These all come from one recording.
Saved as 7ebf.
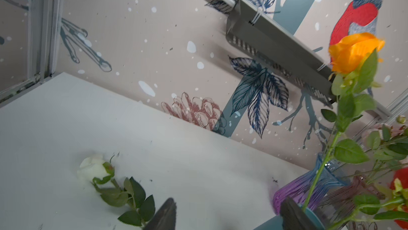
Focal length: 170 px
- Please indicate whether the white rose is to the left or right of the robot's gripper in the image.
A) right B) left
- B
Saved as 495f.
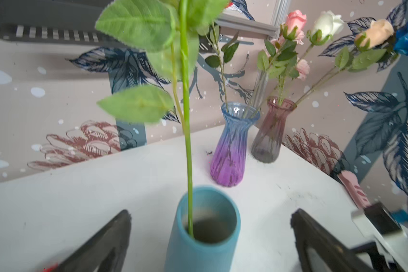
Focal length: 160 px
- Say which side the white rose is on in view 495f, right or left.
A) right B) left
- A
